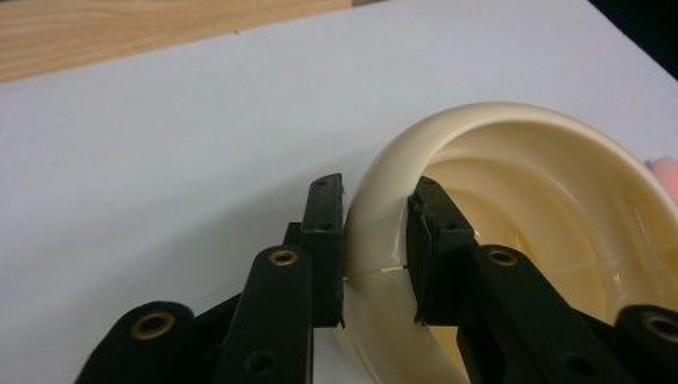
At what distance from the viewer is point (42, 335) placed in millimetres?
151

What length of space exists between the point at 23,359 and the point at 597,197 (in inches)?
9.02

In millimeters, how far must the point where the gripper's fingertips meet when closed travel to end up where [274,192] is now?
105

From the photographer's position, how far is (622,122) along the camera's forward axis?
12.34 inches

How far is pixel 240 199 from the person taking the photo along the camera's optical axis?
0.656ft

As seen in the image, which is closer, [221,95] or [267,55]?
[221,95]

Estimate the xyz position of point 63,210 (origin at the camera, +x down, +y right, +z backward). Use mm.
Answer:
(9, -141, -176)

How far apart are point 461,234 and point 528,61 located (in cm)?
32.5

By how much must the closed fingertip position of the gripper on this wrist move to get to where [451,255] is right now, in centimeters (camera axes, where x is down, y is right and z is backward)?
(0.5, 1.3, 4.4)

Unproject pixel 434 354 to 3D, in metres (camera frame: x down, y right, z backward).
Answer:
(0.032, 0.019, -0.068)

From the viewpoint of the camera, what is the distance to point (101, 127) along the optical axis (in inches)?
7.89

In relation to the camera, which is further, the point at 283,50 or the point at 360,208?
the point at 283,50

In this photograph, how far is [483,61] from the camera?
1.012 feet

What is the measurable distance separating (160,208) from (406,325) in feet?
0.527

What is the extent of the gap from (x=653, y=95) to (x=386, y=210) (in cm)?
40.9

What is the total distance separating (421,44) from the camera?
30.0 cm

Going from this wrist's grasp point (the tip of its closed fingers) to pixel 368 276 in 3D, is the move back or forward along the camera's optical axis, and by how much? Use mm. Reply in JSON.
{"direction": "back", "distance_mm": 34}

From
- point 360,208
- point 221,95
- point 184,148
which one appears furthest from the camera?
point 221,95

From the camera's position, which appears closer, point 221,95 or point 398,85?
point 221,95

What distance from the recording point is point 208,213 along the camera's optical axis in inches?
7.55

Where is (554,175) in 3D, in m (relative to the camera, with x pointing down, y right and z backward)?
(-0.006, 0.070, -0.112)

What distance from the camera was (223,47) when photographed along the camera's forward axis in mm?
248

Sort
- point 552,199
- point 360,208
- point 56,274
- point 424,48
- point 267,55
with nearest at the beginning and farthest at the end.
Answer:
point 360,208 < point 552,199 < point 56,274 < point 267,55 < point 424,48

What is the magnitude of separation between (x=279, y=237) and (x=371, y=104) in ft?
0.402

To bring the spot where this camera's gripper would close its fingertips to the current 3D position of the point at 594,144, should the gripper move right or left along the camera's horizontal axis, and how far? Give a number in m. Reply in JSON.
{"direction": "right", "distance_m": 0.065}

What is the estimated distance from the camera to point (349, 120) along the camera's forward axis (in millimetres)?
243

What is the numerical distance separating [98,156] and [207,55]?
0.100 m
